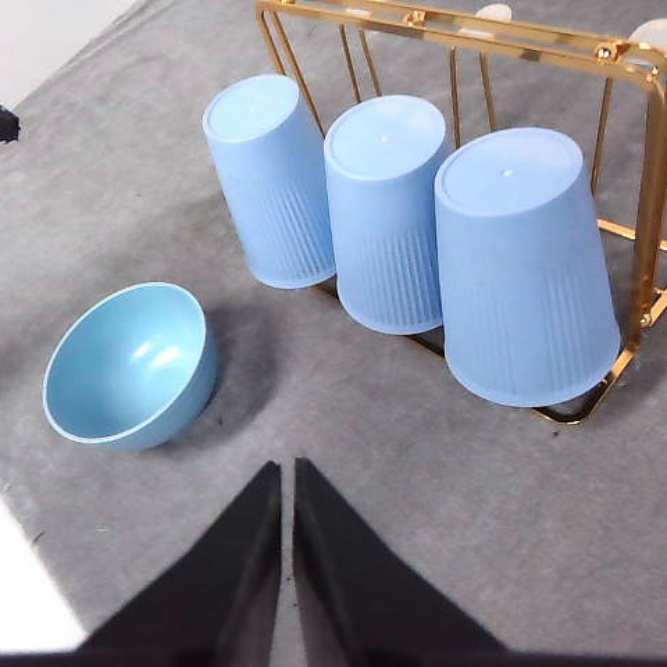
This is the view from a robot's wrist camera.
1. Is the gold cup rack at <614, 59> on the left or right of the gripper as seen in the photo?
Right.
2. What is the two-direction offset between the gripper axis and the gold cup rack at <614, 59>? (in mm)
The gripper should go 116mm right and 82mm up.
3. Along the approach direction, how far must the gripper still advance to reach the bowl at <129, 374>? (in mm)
About 310mm along the axis.
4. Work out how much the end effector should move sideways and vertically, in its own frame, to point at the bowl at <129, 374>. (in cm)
Go 11cm left and 12cm down.
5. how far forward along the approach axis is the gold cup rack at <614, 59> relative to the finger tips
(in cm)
Looks like 14cm.
